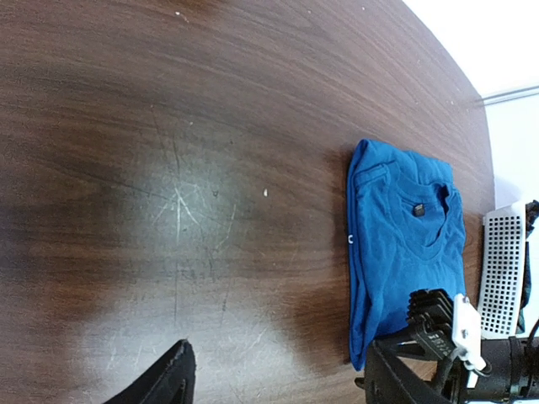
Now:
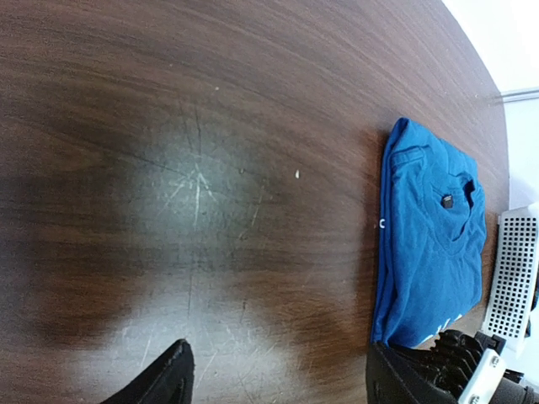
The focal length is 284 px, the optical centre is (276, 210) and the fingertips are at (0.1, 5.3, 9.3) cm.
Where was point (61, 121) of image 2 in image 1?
[63, 158]
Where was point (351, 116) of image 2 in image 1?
[316, 136]
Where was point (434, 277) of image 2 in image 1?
[409, 282]
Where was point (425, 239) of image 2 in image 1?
[394, 248]
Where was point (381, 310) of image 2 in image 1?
[356, 316]
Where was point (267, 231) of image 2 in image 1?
[240, 243]
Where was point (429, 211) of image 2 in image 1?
[398, 222]
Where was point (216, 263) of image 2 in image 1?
[196, 271]
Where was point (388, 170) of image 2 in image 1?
[352, 189]
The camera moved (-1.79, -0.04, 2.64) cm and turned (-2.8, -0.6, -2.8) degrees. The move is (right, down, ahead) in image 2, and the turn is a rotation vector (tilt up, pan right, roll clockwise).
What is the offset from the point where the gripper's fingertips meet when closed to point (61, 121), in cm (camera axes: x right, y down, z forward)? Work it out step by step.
In image 1: (63, 158)
Lens distortion: too large to triangulate
Depth ≈ 10.2 cm
Right of the camera ≈ -10.0 cm
Down from the camera ≈ -4.2 cm
Offset = (right, down, depth) - fingertips = (-10.0, -4.2, 10.2) - (0.1, 5.3, 9.3) = (-10.1, -9.5, 0.9) cm
Between the fingers? no
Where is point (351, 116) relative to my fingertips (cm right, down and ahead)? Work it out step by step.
In image 1: (316, 136)
Lens distortion: too large to triangulate
Depth ≈ 20.6 cm
Right of the camera ≈ 5.8 cm
Down from the camera ≈ -7.3 cm
Offset = (right, down, depth) - fingertips = (5.8, -7.3, 20.6) - (0.1, 5.3, 9.3) = (5.7, -12.6, 11.3) cm
Between the fingers? no
